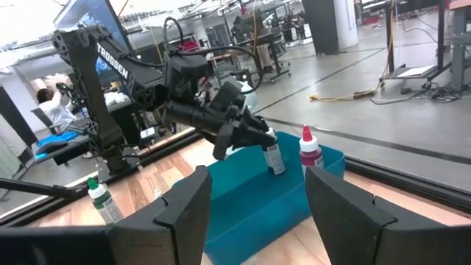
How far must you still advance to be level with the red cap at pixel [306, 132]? 25.5 cm
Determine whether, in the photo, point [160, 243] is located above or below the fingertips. below
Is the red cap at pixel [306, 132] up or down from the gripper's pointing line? down
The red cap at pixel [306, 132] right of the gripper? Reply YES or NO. YES
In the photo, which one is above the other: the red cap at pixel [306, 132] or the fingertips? the red cap at pixel [306, 132]
